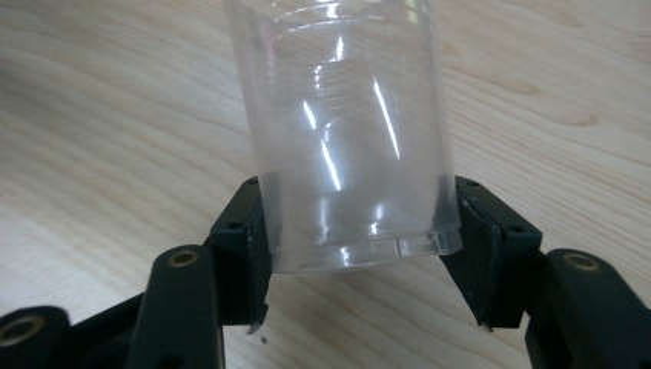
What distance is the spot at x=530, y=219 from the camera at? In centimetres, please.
15.1 centimetres
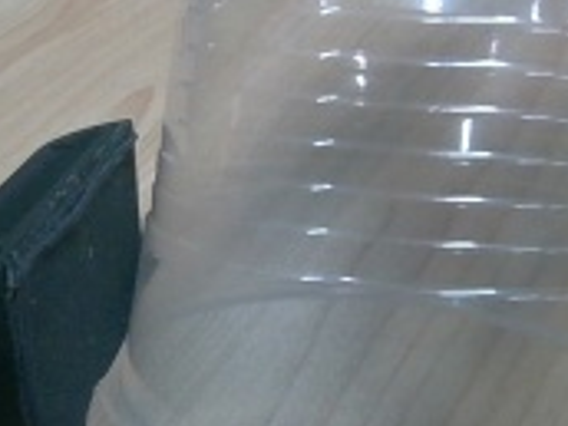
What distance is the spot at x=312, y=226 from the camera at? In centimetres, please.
8.9 centimetres
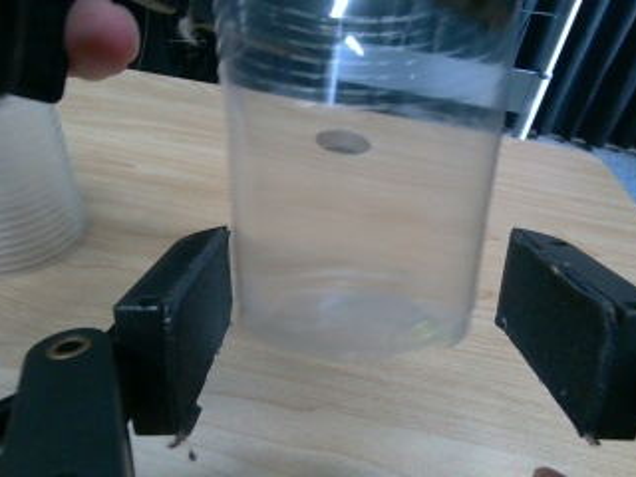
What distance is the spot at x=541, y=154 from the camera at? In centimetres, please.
41.1 centimetres
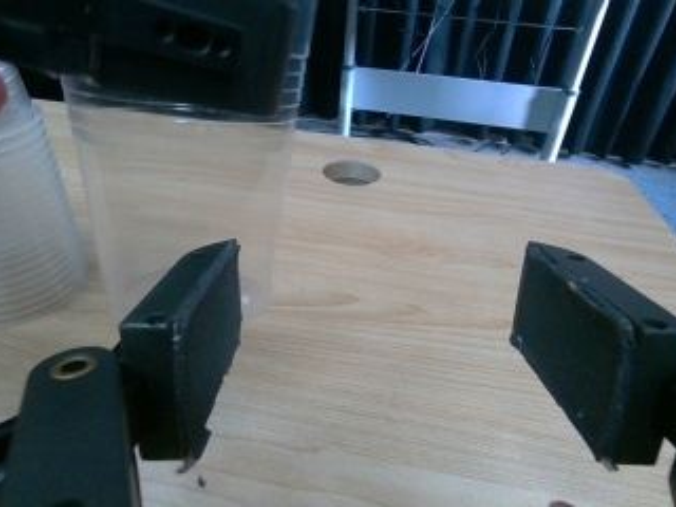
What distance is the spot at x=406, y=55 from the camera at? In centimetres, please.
194.4 centimetres
